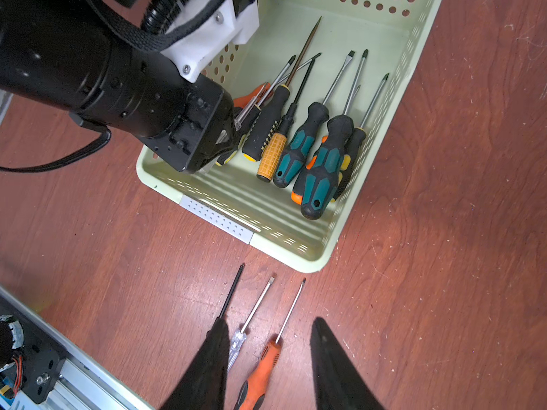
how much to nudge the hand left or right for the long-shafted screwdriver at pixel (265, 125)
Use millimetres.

left 13

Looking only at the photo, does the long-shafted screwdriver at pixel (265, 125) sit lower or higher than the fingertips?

higher

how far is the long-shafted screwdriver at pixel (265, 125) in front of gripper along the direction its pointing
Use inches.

8.8

